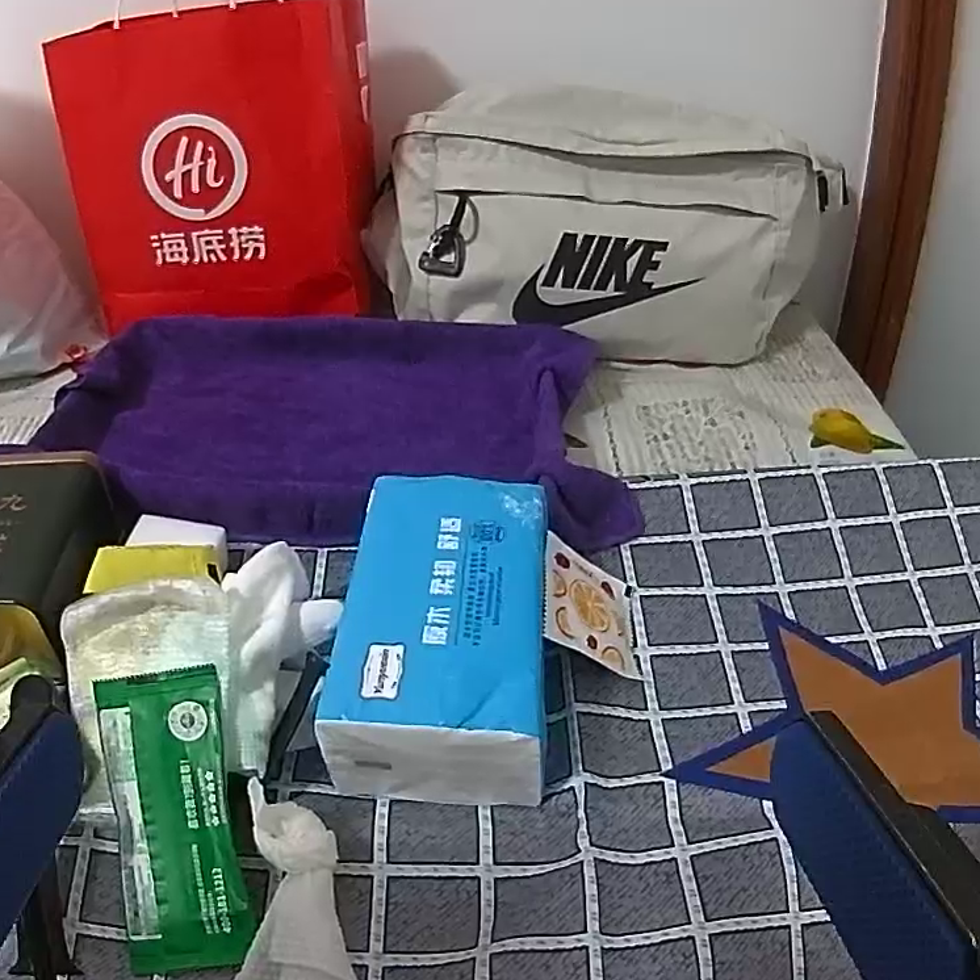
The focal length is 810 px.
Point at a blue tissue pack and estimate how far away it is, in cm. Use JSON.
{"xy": [444, 629], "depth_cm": 32.8}
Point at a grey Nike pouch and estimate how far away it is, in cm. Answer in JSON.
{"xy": [611, 225], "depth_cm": 56.4}
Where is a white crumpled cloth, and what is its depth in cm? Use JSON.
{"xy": [294, 886], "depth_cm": 27.8}
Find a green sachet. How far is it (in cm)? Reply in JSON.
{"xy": [170, 833], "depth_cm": 29.2}
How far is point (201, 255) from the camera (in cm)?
60.2
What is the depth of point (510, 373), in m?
0.581
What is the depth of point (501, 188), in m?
0.567
